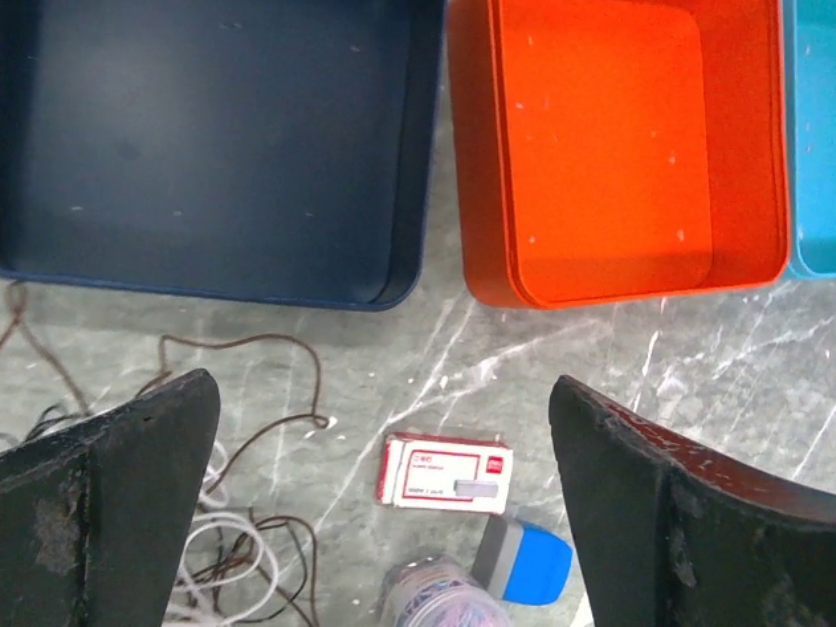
**Is the right half of the image free of the orange bin at 619,96?**
No.

**If the orange bin at 619,96 were slid sideways to the farther side edge of the photo, which edge would it reach, right or left?**
Left.

